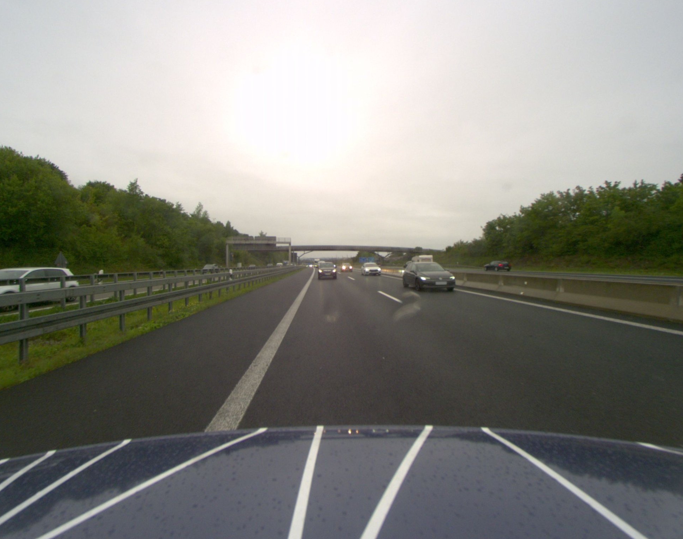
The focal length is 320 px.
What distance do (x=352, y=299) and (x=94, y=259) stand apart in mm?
36664

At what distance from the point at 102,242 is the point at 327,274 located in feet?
91.3

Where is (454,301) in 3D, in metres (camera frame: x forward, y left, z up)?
(12.83, -4.29, -1.24)

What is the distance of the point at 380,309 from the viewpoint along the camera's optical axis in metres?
11.3

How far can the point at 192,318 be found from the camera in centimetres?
1014

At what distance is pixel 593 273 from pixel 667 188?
13.4 meters

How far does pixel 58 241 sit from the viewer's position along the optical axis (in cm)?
3176

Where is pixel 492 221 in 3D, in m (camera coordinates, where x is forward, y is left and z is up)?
(63.03, -28.11, 9.05)

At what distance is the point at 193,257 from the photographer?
65723mm

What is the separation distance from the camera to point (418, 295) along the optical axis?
50.2 ft

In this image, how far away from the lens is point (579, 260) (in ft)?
134

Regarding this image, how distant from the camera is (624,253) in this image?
36.1 metres

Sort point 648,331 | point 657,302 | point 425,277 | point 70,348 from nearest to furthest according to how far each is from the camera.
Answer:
point 70,348, point 648,331, point 657,302, point 425,277

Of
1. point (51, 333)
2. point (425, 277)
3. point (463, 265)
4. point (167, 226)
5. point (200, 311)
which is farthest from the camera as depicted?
point (463, 265)

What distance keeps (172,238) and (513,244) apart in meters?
58.8

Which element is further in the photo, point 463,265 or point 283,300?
point 463,265

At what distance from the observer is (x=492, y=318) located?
913cm

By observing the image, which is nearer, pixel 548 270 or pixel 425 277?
pixel 425 277

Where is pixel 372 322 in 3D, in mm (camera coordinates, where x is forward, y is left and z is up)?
(8824, -789, -1439)

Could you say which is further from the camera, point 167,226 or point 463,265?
point 463,265

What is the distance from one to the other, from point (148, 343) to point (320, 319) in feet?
14.6

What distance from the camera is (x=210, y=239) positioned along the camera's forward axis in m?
71.7

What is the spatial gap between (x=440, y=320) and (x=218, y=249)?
237 ft
